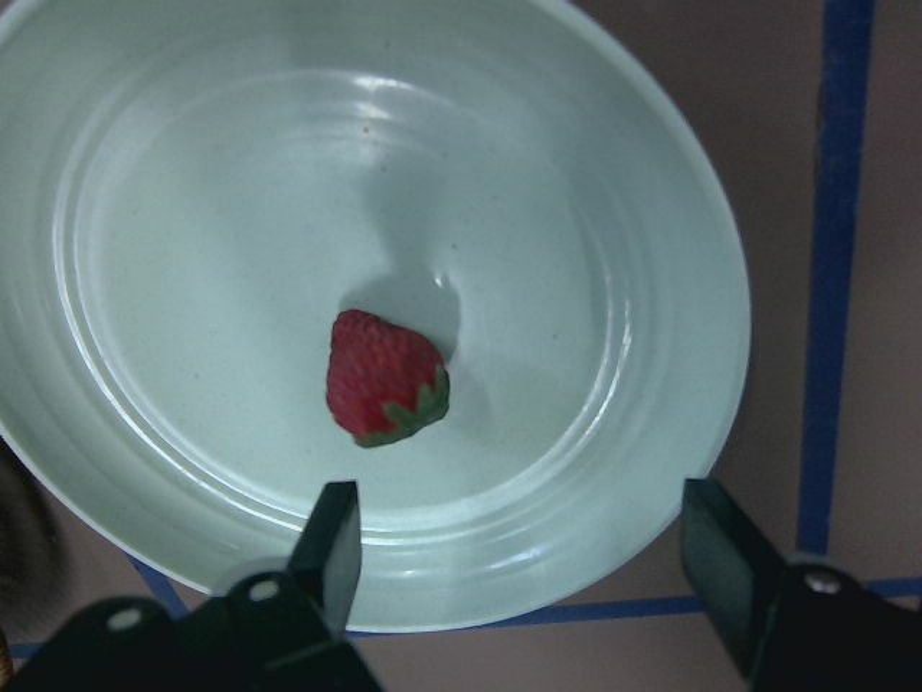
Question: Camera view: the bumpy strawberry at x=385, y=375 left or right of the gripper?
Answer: left

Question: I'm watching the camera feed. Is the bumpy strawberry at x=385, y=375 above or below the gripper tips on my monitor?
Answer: above

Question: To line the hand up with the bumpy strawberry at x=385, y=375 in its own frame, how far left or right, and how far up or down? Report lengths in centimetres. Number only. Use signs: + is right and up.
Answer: (-3.4, 2.7)

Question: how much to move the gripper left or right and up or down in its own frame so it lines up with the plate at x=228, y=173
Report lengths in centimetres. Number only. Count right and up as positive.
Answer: (-7.1, 7.7)

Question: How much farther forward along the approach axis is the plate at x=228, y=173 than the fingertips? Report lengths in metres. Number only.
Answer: 0.019

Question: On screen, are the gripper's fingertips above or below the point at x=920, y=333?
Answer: below

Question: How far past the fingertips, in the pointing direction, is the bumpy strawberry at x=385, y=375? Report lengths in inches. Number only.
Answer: 0.7

